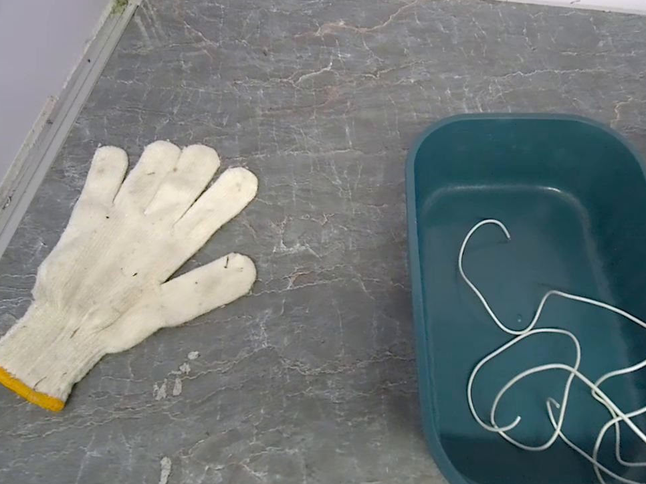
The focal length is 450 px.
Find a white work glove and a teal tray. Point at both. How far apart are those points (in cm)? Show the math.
White work glove: pixel (105, 301), depth ≈ 31.4 cm
Teal tray: pixel (551, 175), depth ≈ 35.8 cm
Offset across the image ≈ 33.9 cm
Depth offset = 35.8 − 31.4 = 4.4 cm
Distance = √(offset across the image² + depth offset²) = √(33.9² + 4.4²) = 34.2 cm
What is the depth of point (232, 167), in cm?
38.0
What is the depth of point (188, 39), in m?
0.452
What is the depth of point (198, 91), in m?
0.420
